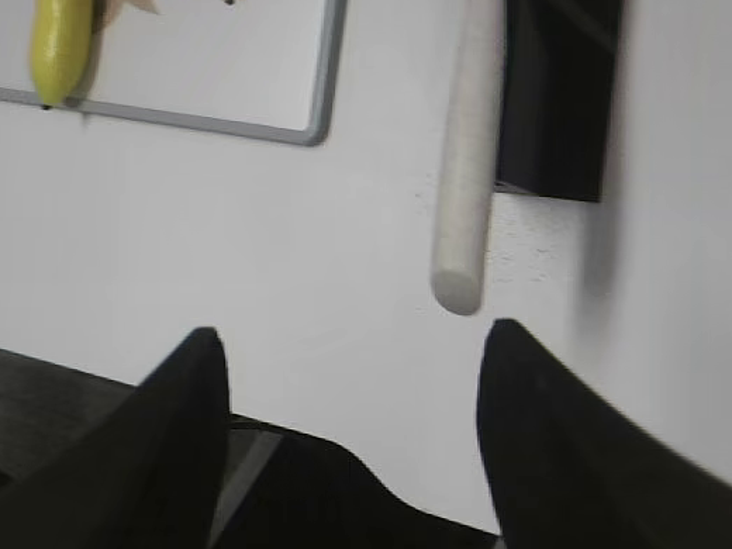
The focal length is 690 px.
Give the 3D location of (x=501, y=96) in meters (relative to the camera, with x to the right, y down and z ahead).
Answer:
(0.049, -0.064, 0.247)

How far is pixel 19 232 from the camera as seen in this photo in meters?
0.506

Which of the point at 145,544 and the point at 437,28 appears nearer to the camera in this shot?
the point at 145,544

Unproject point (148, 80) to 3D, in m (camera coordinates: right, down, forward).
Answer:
(-0.144, -0.128, 0.452)

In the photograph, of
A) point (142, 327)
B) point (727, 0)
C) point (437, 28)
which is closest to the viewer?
point (727, 0)

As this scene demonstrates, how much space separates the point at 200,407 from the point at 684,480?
64 millimetres

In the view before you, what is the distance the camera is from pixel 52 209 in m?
0.493

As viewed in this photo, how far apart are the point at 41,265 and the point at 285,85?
231 mm

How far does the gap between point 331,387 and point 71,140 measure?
0.839ft

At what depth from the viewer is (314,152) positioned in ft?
1.365

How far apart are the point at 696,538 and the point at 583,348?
1.035 feet

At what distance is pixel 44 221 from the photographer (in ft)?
1.630

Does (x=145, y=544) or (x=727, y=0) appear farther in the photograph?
(x=727, y=0)

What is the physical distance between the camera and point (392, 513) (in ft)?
1.358

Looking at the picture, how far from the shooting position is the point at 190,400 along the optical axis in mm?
97

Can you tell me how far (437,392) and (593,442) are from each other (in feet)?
1.048

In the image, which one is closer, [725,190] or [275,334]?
[725,190]

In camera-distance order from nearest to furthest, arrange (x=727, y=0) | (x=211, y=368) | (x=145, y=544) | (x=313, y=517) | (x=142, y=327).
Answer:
1. (x=145, y=544)
2. (x=211, y=368)
3. (x=727, y=0)
4. (x=313, y=517)
5. (x=142, y=327)

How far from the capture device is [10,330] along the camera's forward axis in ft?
1.689

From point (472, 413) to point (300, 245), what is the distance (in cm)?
14.1

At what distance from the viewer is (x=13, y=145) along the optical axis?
50.3 centimetres

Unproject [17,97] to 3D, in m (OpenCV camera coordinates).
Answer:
(-0.252, -0.128, 0.496)

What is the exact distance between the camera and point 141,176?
46.3 centimetres
